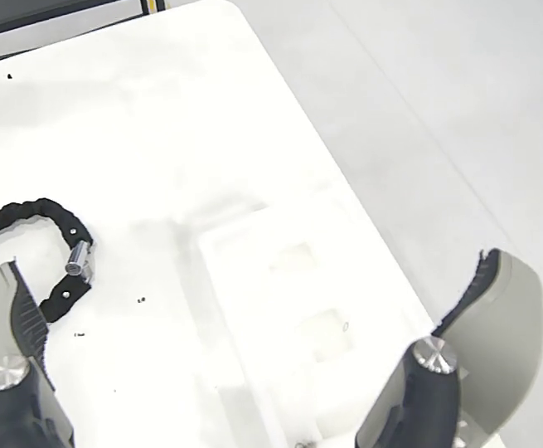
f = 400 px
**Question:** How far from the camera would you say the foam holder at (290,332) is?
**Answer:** Around 42.8 centimetres

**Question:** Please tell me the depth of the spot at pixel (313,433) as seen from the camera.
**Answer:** Around 38.4 centimetres

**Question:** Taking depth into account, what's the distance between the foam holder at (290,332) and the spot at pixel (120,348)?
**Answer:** Around 19.6 centimetres

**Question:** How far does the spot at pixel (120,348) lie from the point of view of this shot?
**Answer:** Around 43.4 centimetres

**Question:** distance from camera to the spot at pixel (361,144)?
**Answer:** Around 133.2 centimetres

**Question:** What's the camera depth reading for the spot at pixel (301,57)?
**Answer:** Around 148.4 centimetres

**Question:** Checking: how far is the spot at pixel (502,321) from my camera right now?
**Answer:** Around 8.4 centimetres

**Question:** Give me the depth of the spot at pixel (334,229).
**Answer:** Around 48.5 centimetres

